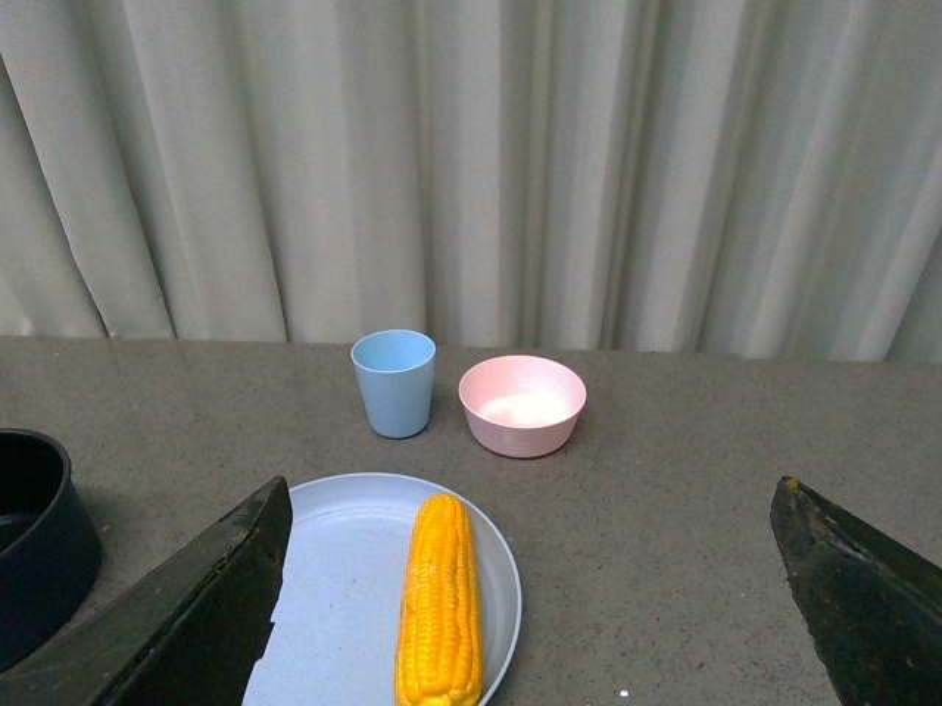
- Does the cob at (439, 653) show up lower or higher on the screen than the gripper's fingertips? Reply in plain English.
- In the image, the cob at (439, 653) appears lower than the gripper's fingertips.
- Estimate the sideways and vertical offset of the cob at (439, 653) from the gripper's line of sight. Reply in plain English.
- The planar move that aligns the end effector with the cob is 1.0 inches left and 8.7 inches down.
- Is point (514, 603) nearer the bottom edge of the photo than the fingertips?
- Yes.
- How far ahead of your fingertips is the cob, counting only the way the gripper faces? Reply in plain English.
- Counting only the direction the gripper points, the cob is ahead of the jaw tips by 4.5 inches.
